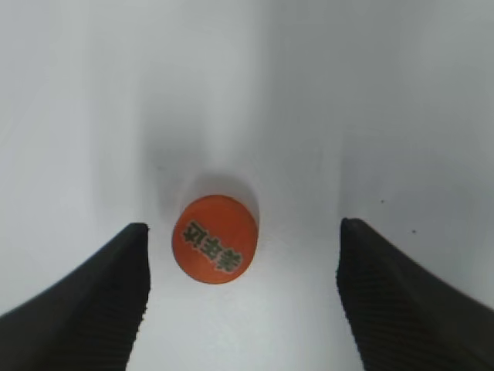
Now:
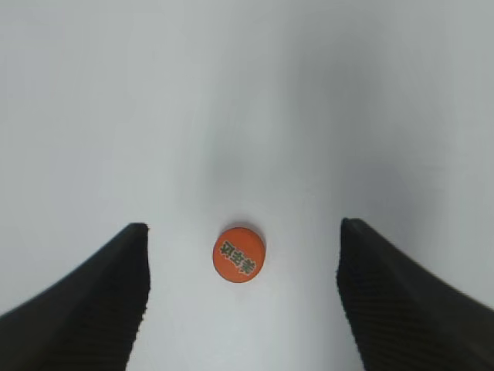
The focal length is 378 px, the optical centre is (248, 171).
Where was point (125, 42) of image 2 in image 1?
out of view
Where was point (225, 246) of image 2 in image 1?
[192, 229]
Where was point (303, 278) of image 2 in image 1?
[318, 270]
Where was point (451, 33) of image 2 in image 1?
out of view
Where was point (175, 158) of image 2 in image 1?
[104, 83]
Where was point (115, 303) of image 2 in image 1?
on the gripper
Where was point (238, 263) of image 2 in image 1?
[213, 255]
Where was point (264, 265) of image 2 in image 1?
[256, 255]
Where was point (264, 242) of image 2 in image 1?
[256, 218]
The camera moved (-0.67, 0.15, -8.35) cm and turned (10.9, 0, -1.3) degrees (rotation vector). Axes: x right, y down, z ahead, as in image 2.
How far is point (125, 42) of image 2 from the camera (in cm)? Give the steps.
In image 1: out of view, so can't triangulate
Depth by eye ≈ 22.0 cm
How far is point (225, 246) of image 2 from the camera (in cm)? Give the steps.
In image 1: (192, 229)
Lens distortion: small
With the camera's turn undone = (192, 229) rotated by (-10.9, 0, 1.3) degrees = (187, 304)
Parallax in y = 304 − 246 = 58 px
Pixels from centre = 304 − 171 = 133 px
Depth = (focal length × move down − pixels from centre × move ahead) / parallax = (378 × 0.15 − 133 × (-8.35)) / 58 = (56.7 − (-1110.55)) / 58 = 1167.25 / 58 = 20.1 cm
